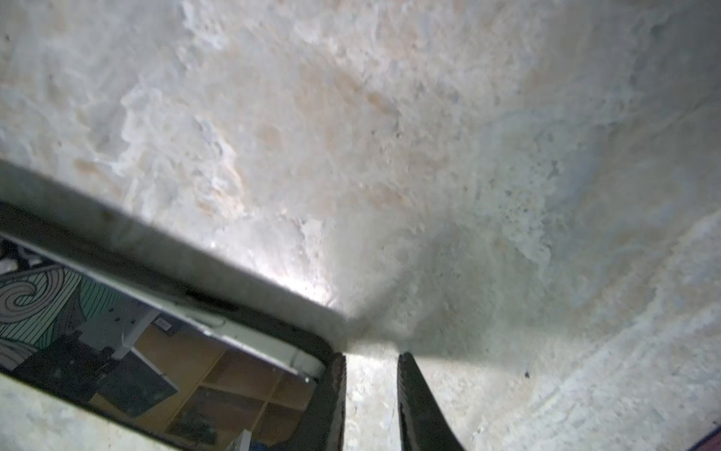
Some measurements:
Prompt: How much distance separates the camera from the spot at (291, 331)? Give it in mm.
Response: The depth is 97 millimeters.

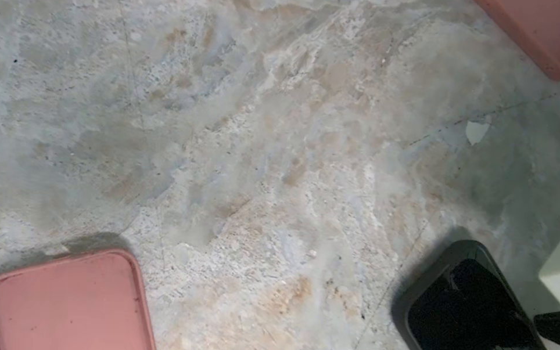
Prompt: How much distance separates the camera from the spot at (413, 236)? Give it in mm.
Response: The depth is 272 millimeters.

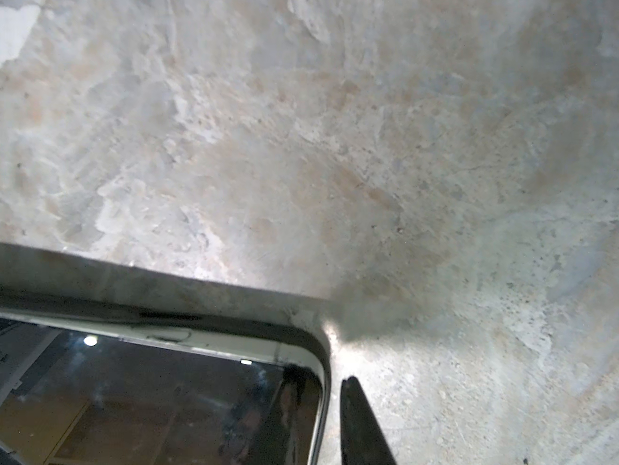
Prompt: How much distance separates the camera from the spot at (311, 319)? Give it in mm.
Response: The depth is 109 millimeters.

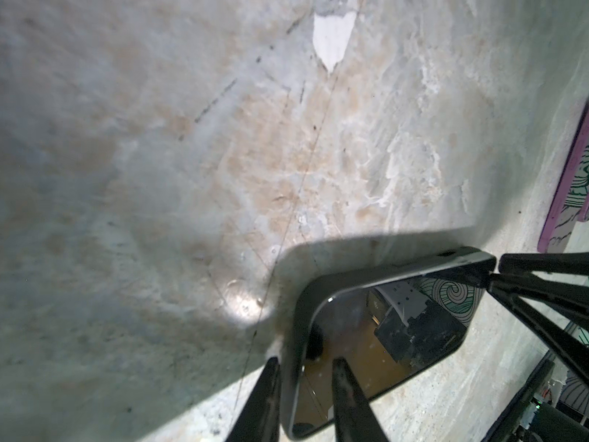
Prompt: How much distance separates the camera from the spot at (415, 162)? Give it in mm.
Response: The depth is 120 millimeters.

